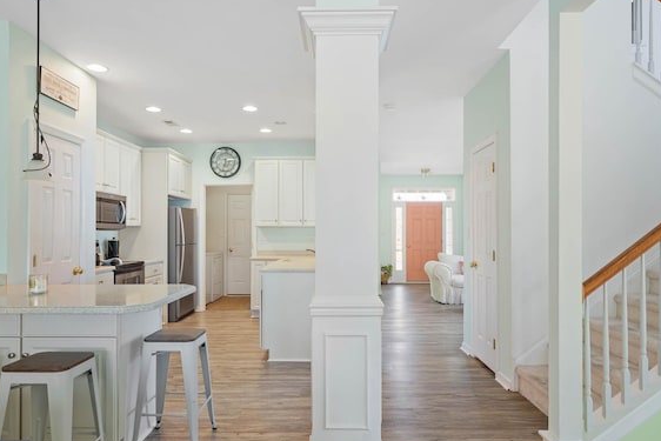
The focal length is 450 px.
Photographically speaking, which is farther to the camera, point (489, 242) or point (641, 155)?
point (489, 242)

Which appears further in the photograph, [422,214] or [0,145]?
[422,214]

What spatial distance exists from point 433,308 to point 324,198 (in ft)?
18.2

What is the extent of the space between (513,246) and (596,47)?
5.07 ft

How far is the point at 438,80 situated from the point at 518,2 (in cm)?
147

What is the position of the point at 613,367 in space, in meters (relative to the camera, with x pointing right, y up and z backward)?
(1.70, -0.88, -2.72)

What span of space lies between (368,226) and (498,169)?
6.50 ft

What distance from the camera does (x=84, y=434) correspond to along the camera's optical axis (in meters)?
2.40

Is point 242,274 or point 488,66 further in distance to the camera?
point 242,274

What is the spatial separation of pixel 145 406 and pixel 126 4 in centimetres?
250

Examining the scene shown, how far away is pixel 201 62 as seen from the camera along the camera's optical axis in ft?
12.3

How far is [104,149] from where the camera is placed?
509 centimetres

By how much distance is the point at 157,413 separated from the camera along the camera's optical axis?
2.82 metres

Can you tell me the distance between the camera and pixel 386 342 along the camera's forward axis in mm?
5059

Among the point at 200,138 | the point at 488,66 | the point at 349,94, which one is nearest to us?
the point at 349,94

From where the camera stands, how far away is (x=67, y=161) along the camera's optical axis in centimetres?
372

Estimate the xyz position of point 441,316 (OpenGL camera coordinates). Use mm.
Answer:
(1632, -1416, -6616)

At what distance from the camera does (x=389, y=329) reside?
18.8ft

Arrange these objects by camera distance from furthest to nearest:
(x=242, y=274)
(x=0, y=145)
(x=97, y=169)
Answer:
(x=242, y=274) > (x=97, y=169) > (x=0, y=145)

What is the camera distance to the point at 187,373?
8.08ft

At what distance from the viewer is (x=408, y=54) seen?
11.7 feet

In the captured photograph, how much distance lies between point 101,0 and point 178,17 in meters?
0.46

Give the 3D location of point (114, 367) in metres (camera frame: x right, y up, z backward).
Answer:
(-1.14, -0.78, -2.35)
